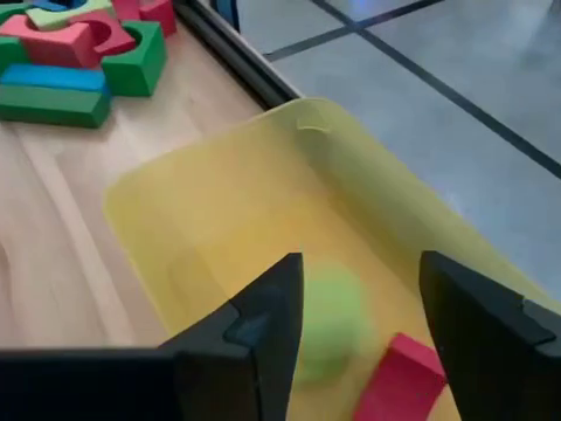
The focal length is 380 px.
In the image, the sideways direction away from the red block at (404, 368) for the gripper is left.
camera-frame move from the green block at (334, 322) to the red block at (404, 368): 1.2 inches to the right, 0.5 inches down and 1.2 inches back
